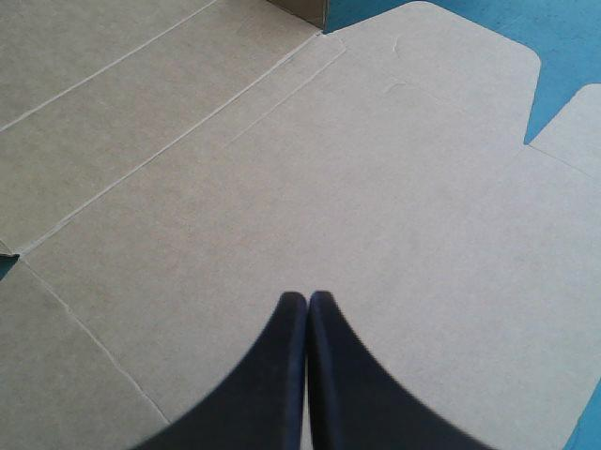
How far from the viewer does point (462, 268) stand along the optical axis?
273mm

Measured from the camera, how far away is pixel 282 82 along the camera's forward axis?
1.164 ft

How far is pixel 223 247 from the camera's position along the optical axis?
27.8cm

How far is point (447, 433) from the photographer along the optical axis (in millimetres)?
63

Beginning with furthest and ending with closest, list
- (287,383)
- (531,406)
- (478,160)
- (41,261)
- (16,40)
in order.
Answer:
1. (16,40)
2. (478,160)
3. (41,261)
4. (531,406)
5. (287,383)

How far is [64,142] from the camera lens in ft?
1.047

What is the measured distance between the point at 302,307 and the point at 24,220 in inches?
9.63

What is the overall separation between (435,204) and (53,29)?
33.4 cm

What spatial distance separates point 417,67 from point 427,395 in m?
0.243

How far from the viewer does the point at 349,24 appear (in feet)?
1.292

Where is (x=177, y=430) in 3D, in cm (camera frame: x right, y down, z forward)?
(-1.6, 3.1, 6.3)

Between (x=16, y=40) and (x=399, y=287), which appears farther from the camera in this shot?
(x=16, y=40)

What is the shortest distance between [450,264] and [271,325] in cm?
20.0

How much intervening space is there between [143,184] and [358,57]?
194 mm

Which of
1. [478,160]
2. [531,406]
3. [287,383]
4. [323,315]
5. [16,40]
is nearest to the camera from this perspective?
[287,383]

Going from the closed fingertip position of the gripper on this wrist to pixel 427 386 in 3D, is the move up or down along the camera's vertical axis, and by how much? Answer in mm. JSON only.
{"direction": "down", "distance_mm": 61}

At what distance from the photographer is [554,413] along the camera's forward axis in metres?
0.232

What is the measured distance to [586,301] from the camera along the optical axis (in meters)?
0.264

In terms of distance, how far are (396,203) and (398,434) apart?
241 millimetres

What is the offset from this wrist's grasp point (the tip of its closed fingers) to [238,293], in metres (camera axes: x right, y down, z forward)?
(-0.036, 0.019, 0.140)

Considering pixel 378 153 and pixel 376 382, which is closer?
pixel 376 382

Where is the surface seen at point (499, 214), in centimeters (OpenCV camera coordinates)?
(12.5, 0.7, 29.4)

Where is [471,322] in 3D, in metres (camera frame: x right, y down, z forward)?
(0.094, 0.065, 0.256)

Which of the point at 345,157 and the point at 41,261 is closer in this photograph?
the point at 41,261

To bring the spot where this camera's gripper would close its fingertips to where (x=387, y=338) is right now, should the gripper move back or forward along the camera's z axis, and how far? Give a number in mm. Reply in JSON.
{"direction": "forward", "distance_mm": 128}

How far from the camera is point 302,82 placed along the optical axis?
1.167 feet

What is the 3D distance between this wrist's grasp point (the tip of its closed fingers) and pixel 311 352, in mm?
26
